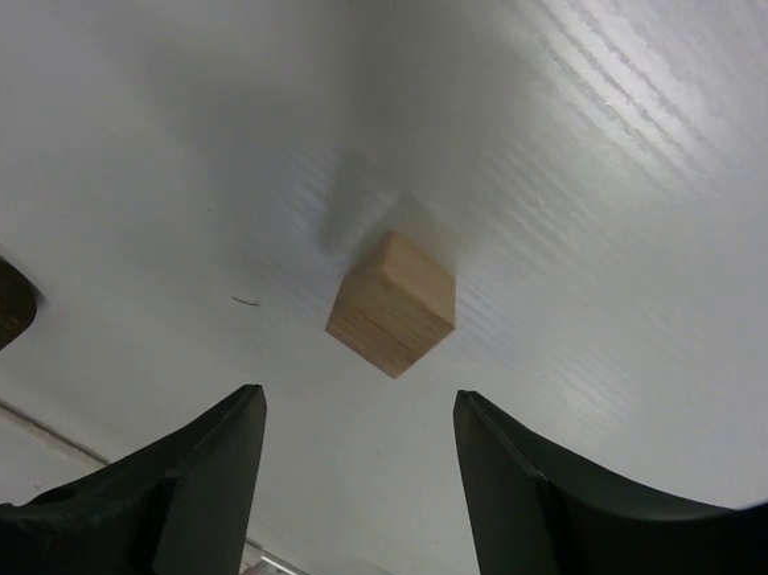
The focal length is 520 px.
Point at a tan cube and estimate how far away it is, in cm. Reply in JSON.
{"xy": [395, 303], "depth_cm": 15.3}
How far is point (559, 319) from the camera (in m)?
0.18
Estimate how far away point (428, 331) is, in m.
0.16
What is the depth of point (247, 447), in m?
0.12
